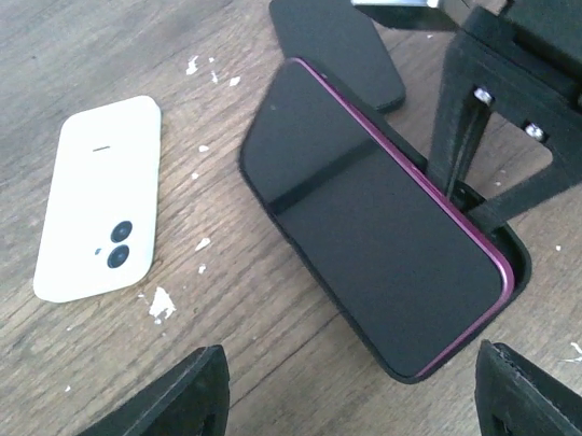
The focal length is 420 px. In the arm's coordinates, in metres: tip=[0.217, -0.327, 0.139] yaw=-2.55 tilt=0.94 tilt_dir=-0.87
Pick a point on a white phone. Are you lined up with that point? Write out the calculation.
White phone: pixel (99, 228)
Going straight down, the gripper lands at: (392, 410)
Error right in the picture ≈ -0.180 m
Error up in the picture ≈ 0.108 m
Picture right, in the arm's axes = (cos(yaw), sin(yaw)) = (cos(-2.55), sin(-2.55)) = (-0.830, -0.558)
Picture up, in the arm's axes = (-sin(yaw), cos(yaw)) = (0.558, -0.830)
Move = error right × picture right + error up × picture up = -0.180 × (-0.830, -0.558) + 0.108 × (0.558, -0.830) = (0.210, 0.011) m
Target = tip + move = (0.217, -0.327) + (0.210, 0.011) = (0.427, -0.316) m
Distance to move = √(0.210² + 0.011²) = 0.210 m
Lined up (within 0.02 m)? 0.210 ≥ 0.02, so no
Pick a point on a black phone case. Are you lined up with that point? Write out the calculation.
Black phone case: pixel (319, 27)
Going straight down, the gripper lands at: (392, 410)
Error right in the picture ≈ -0.040 m
Error up in the picture ≈ 0.269 m
Picture right, in the arm's axes = (cos(yaw), sin(yaw)) = (cos(-2.55), sin(-2.55)) = (-0.830, -0.558)
Picture up, in the arm's axes = (-sin(yaw), cos(yaw)) = (0.558, -0.830)
Move = error right × picture right + error up × picture up = -0.040 × (-0.830, -0.558) + 0.269 × (0.558, -0.830) = (0.183, -0.201) m
Target = tip + move = (0.217, -0.327) + (0.183, -0.201) = (0.400, -0.528) m
Distance to move = √(0.183² + (-0.201)²) = 0.272 m
Lined up (within 0.02 m)? 0.272 ≥ 0.02, so no
